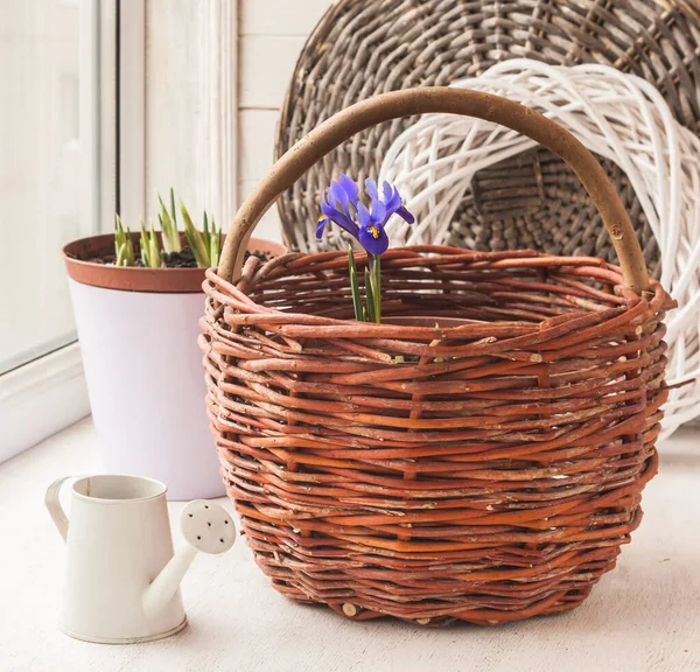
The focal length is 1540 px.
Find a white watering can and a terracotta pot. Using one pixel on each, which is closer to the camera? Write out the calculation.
White watering can: pixel (130, 557), depth: about 87.5 cm
Terracotta pot: pixel (147, 368), depth: about 109.5 cm
Comparison: 87.5 < 109.5
Answer: white watering can
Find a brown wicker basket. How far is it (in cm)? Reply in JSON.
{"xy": [439, 419], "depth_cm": 82.5}
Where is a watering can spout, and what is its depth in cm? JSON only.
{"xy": [197, 538], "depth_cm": 85.7}
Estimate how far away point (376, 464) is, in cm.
83.8
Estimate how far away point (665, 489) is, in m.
1.177
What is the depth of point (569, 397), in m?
0.848
